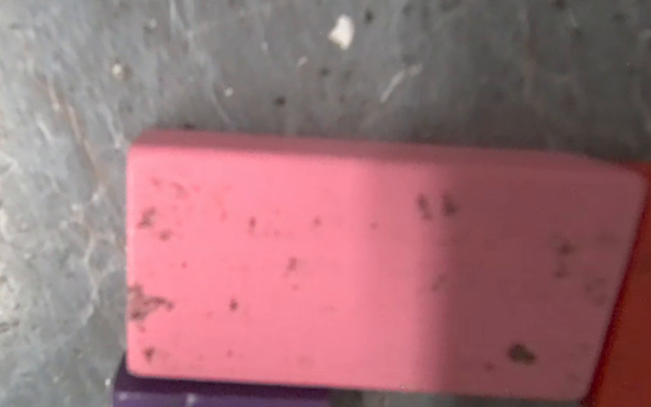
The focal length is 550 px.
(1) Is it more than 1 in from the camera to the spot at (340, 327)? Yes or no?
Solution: Yes.
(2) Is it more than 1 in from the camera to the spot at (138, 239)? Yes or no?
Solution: Yes.
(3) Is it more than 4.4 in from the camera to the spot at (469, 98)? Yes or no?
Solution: No.
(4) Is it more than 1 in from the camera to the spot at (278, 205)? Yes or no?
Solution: Yes.
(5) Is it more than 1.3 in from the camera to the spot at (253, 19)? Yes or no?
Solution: Yes.
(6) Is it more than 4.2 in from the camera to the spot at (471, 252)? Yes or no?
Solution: No.
